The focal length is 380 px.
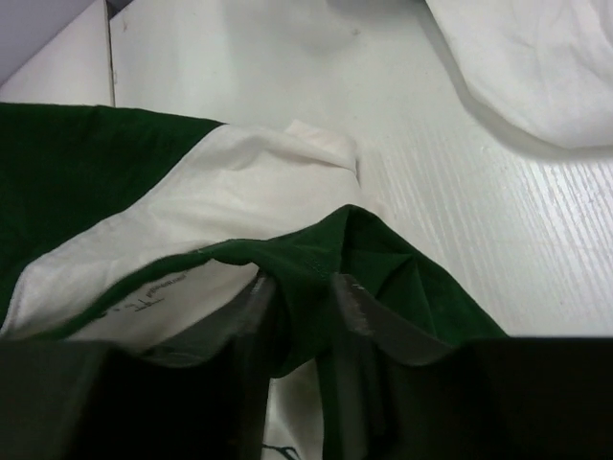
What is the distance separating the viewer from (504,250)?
0.223 meters

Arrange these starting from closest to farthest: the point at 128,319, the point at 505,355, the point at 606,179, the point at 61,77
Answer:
the point at 505,355
the point at 128,319
the point at 606,179
the point at 61,77

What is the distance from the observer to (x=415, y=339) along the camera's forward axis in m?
0.079

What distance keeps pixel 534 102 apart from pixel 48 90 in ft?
1.943

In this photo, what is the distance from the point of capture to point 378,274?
7.50 inches

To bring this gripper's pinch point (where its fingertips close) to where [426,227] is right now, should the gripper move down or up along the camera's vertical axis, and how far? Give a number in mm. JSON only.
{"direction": "up", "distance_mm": 21}

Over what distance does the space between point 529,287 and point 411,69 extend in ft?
0.550

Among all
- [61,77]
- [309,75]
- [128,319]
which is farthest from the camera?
[61,77]

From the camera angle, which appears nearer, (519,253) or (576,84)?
(576,84)

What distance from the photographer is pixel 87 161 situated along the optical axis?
238 mm

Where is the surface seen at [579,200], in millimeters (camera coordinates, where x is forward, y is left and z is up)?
(209, -155, 16)

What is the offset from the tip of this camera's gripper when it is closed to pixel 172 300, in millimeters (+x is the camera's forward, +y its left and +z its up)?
(43, 66, -16)

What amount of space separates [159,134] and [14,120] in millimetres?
84

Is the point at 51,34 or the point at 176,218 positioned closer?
the point at 176,218

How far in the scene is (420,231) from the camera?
24.8 cm

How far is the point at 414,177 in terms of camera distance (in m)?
0.257

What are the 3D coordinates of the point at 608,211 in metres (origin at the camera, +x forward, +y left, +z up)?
(0.202, -0.166, 0.009)

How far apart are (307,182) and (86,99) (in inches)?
14.85

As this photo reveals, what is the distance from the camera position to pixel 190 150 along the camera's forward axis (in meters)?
0.244

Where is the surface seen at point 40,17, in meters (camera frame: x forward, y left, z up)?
(0.508, 0.357, 0.287)

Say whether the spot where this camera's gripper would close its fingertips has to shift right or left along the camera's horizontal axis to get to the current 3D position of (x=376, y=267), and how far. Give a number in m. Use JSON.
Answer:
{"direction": "right", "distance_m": 0.037}

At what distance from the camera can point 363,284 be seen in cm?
19.1

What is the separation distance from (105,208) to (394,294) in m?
0.185

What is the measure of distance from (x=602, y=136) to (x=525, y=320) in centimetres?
10.6

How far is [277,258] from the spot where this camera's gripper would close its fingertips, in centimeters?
1.4

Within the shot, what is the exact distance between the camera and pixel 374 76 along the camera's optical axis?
286 millimetres

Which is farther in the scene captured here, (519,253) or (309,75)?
(309,75)
